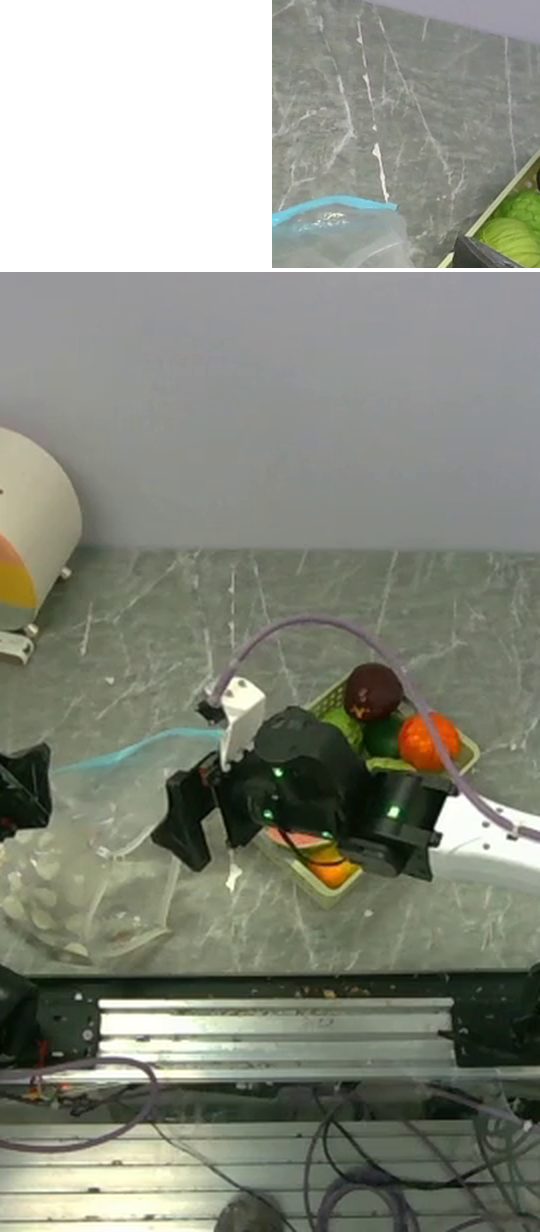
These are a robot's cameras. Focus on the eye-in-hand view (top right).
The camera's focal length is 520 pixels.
In camera coordinates, the small toy food at x=529, y=234 has a depth of 51.7 cm.
Relative to the camera, the surface at x=490, y=175 is deeper than the surface at x=329, y=159 by 10.3 cm.
The estimated depth of the surface at x=361, y=150 from the camera is 61.7 cm.
Seen from the camera, the surface at x=404, y=4 lies at a depth of 82.9 cm.
